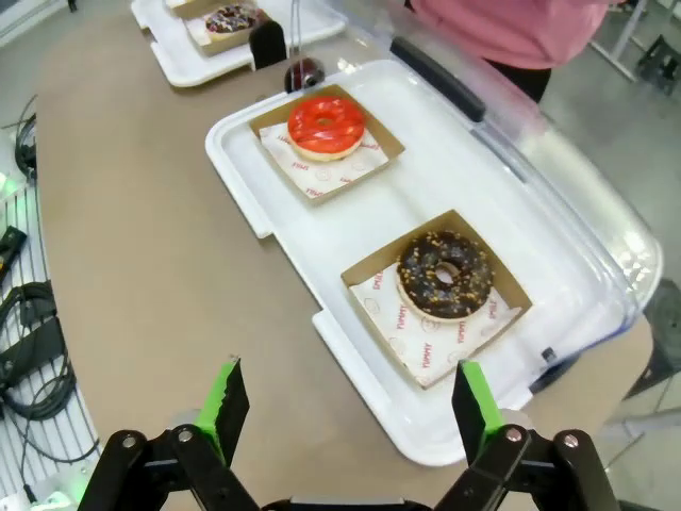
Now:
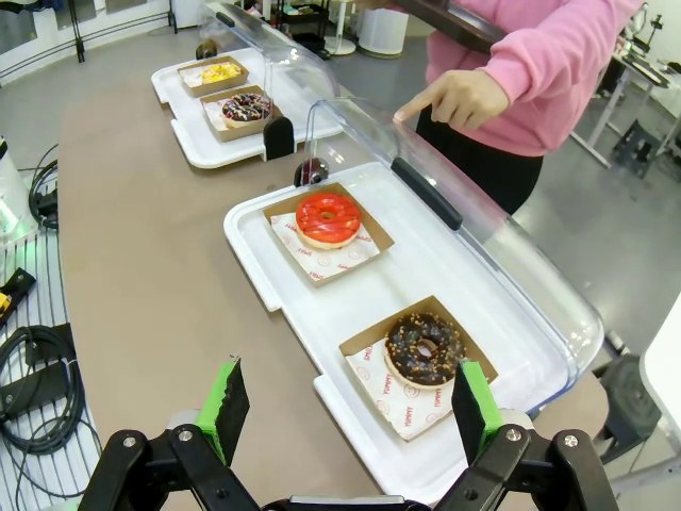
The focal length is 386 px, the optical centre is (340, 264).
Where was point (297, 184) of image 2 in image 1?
[288, 90]
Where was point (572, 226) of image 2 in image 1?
[599, 139]
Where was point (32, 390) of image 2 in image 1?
[29, 352]
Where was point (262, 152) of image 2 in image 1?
[250, 62]
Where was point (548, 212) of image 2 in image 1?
[574, 122]
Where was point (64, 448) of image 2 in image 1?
[65, 410]
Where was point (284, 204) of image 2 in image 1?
[275, 114]
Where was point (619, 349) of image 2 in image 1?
hidden
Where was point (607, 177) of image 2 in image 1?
[632, 92]
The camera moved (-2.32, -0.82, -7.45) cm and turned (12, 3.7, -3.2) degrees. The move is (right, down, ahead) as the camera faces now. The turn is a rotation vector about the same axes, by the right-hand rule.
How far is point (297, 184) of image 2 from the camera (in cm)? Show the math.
In image 1: (288, 90)
Lens distortion: too large to triangulate
Estimated depth: about 56.4 cm
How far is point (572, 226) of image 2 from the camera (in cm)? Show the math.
In image 1: (599, 139)
Lens distortion: too large to triangulate
Estimated depth: about 202.5 cm
